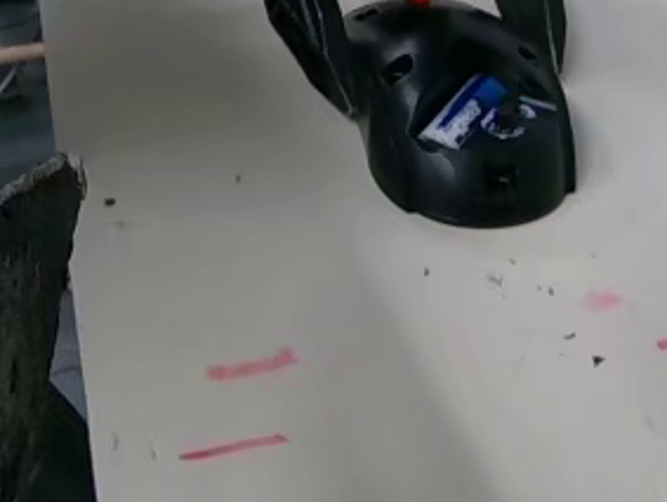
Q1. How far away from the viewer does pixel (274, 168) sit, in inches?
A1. About 10.9 inches from the camera.

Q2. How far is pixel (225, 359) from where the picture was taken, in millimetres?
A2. About 223 millimetres.

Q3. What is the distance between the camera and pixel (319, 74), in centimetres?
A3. That's 28.8 centimetres.

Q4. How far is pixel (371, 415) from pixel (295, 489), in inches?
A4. Close to 1.0 inches.

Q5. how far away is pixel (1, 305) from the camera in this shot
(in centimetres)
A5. Maybe 7.8 centimetres.

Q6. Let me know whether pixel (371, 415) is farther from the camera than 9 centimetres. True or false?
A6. True

